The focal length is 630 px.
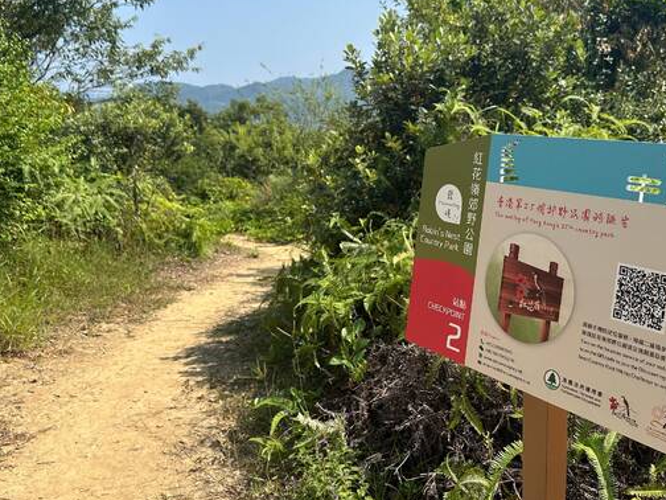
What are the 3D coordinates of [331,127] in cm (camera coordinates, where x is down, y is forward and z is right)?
(-110, 567, -1)

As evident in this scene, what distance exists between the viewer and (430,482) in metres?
2.56

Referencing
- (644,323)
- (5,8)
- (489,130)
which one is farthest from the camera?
(5,8)

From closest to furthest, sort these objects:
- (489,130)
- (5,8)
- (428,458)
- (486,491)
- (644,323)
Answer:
(644,323) → (486,491) → (428,458) → (489,130) → (5,8)

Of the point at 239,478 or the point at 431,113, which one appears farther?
the point at 431,113

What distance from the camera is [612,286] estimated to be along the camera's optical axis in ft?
4.75

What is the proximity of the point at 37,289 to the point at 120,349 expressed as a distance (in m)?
1.04

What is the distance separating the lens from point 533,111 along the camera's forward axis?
3983mm

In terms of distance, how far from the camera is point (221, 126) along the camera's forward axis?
22.7 metres

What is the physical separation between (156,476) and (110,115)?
549 cm

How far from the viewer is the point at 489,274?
181cm

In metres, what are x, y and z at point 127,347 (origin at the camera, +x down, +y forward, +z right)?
(0.75, 5.02, -1.58)

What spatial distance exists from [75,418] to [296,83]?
12424 millimetres

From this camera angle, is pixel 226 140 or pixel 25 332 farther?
pixel 226 140

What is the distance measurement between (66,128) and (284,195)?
4.20 meters

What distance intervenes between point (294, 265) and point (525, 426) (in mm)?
3088

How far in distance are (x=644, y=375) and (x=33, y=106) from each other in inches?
249

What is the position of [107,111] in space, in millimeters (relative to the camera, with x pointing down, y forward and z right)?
(-1637, 7695, -2652)

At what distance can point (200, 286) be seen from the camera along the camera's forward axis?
7.07 m

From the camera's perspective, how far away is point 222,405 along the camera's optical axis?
12.7 ft

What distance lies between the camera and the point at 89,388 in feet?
14.0

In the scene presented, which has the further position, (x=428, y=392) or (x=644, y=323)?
(x=428, y=392)

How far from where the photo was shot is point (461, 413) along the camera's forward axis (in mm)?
2624
